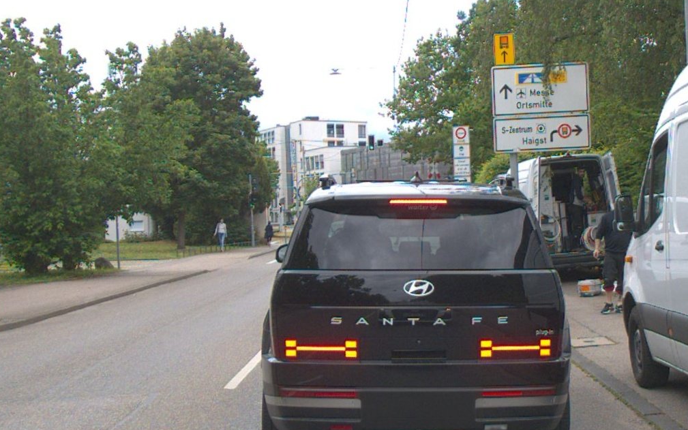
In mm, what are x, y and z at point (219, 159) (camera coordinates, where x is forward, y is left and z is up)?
(63855, 7091, 3056)

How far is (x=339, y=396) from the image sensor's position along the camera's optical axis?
6.00m

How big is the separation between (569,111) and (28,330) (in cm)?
1129

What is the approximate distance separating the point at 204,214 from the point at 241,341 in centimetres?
5909

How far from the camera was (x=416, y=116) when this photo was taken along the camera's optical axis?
61813mm

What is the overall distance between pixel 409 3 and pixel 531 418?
790 inches

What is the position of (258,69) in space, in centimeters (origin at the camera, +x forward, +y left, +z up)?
(6059, 465, 754)

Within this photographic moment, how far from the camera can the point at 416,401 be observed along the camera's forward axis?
6.11 metres

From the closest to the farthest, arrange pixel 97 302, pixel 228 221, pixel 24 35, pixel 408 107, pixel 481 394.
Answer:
pixel 481 394, pixel 97 302, pixel 24 35, pixel 408 107, pixel 228 221

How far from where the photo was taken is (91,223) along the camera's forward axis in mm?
34606

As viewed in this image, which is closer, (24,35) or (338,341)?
(338,341)

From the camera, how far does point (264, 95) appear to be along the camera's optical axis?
61624 mm

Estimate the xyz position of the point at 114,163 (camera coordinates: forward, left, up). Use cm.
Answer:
(3369, 689, 147)

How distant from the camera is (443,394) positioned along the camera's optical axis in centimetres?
599

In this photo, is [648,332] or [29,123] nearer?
[648,332]

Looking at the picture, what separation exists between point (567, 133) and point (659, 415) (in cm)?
1484

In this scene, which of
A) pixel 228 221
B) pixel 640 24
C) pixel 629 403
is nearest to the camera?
pixel 629 403

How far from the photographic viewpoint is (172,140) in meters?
35.7

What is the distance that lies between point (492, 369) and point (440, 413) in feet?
1.24

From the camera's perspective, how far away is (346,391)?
6.07m

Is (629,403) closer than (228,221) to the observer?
Yes

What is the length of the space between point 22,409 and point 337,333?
14.8 ft

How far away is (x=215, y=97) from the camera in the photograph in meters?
59.1
